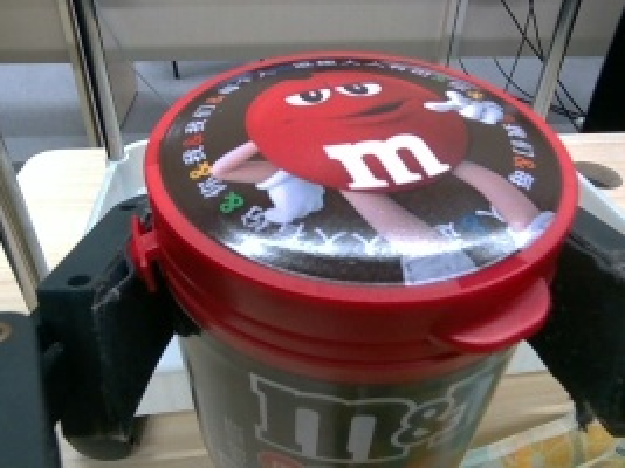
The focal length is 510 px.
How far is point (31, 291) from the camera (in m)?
0.198
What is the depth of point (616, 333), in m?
0.071
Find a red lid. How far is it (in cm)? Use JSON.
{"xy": [363, 193], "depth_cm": 6.8}
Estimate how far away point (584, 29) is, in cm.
167.3
